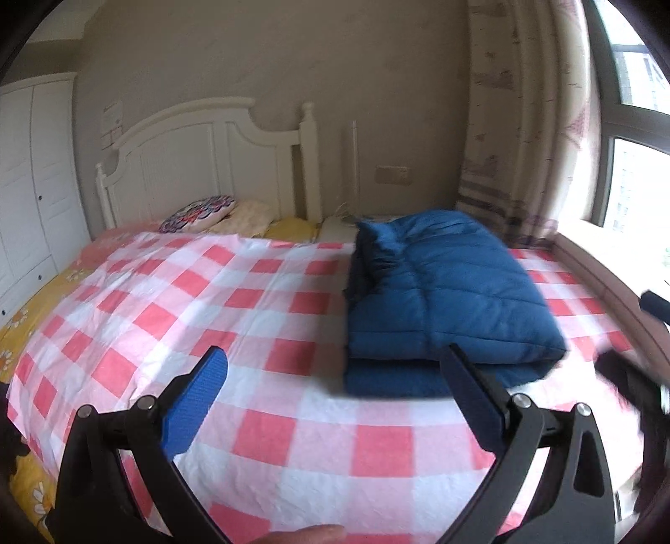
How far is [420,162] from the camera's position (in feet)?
3.598

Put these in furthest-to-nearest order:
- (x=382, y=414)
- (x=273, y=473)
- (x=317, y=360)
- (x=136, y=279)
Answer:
1. (x=136, y=279)
2. (x=317, y=360)
3. (x=382, y=414)
4. (x=273, y=473)

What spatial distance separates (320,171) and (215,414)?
44.40 inches

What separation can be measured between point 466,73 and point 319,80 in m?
0.708

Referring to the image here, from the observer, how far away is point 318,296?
0.417 metres

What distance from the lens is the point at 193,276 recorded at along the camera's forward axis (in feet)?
1.425

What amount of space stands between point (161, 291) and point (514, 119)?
112.3 cm

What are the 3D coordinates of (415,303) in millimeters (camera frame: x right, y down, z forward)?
(74, 26, 226)

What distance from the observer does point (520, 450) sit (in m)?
0.044

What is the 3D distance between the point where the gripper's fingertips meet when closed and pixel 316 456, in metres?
0.148

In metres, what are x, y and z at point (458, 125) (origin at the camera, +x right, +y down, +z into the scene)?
(0.593, -0.714, 0.977)

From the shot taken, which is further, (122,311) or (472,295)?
(122,311)

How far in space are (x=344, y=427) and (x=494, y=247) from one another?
296 millimetres

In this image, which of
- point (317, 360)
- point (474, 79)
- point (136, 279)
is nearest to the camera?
point (317, 360)

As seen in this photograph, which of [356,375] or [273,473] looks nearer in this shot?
[273,473]

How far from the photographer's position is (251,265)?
0.519 m

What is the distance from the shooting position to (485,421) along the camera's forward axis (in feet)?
0.219

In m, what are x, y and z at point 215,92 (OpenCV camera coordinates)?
(-0.594, -0.919, 0.960)

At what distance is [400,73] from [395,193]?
0.609 metres

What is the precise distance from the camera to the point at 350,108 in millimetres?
997

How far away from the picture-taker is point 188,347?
313 mm

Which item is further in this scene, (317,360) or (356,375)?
(317,360)

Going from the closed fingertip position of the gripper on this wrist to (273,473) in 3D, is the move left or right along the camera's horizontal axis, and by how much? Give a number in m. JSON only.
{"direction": "left", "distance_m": 0.054}

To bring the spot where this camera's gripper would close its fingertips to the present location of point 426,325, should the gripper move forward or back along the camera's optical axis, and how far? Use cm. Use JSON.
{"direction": "forward", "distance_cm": 8.1}

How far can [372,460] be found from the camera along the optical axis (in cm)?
18.9

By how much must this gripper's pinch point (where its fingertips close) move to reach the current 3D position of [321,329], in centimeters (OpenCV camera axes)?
(-1.6, 3.9, 22.0)

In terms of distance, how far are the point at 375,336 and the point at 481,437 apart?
154mm
